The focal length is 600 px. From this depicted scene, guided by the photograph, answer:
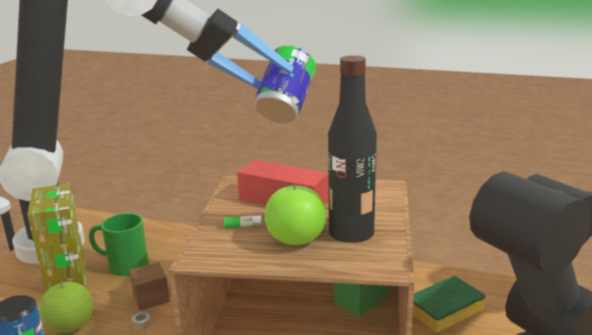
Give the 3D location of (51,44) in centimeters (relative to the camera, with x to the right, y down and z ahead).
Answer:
(-40.1, -20.2, 98.7)

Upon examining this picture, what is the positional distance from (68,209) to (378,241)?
1.618 feet

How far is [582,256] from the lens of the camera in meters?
2.46

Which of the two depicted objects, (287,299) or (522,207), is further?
(287,299)

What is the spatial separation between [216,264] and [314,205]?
0.14 m

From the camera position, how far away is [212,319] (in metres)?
0.90

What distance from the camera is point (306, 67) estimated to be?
44.42 inches

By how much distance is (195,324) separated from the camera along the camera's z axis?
0.81 meters

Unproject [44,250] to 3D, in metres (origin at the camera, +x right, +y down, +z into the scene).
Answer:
(-0.399, 0.132, 0.954)

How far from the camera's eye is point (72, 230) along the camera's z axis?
95.6 cm

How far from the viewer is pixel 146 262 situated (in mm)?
1078

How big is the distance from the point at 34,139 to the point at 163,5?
0.32 metres

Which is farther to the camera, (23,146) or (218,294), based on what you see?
(23,146)

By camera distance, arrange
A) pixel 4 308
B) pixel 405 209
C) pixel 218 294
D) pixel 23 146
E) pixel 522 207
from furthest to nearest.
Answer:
pixel 23 146
pixel 218 294
pixel 405 209
pixel 4 308
pixel 522 207

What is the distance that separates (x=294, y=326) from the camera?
905mm

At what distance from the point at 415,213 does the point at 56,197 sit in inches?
82.84

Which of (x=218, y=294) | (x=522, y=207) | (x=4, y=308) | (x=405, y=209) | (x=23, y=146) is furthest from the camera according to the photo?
(x=23, y=146)

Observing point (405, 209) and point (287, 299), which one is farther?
point (287, 299)

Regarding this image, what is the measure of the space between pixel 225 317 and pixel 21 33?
1.848ft

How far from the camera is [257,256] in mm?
745

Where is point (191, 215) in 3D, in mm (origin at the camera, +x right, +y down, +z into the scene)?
(-501, 229, 2890)

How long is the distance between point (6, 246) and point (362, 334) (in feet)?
7.40

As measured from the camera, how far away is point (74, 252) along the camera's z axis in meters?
0.97
